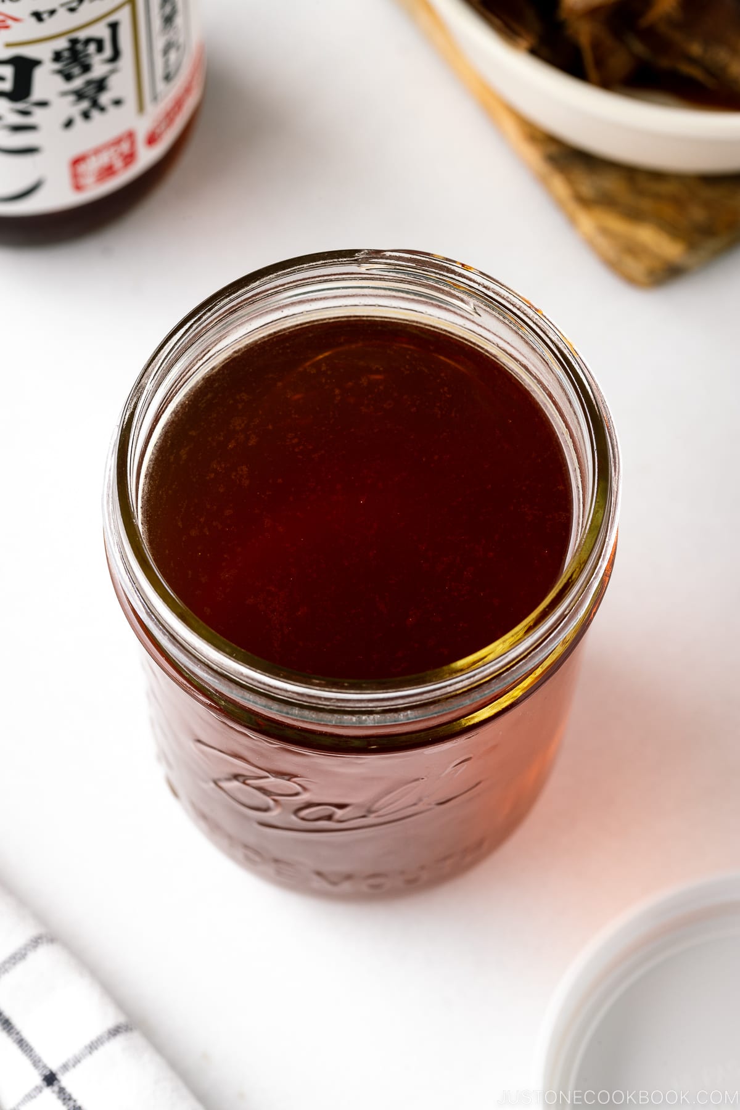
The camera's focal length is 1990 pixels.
**Planning a pinch grasp on the glass jar at column 362, row 735: how wide is it?**
7.8cm

